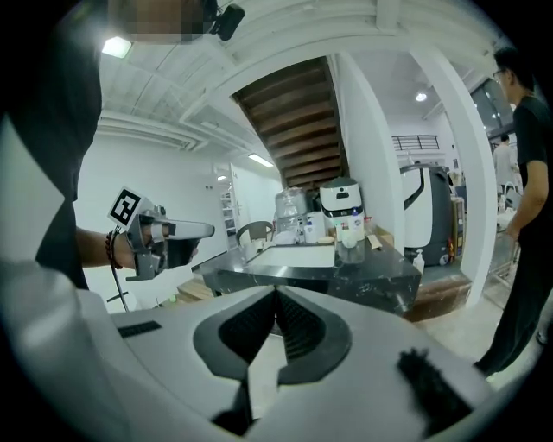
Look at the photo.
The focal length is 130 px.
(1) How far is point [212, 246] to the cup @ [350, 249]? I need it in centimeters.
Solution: Best guess: 245.9cm.
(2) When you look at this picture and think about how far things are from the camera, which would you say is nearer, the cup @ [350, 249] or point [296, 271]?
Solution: It looks like point [296, 271] is nearer.
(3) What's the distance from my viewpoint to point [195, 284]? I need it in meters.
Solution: It's about 1.686m away.
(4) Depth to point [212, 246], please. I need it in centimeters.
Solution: Close to 237.6cm.
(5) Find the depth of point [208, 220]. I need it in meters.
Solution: Depth: 2.387m.
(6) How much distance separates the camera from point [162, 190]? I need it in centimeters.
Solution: Maybe 160.8cm.
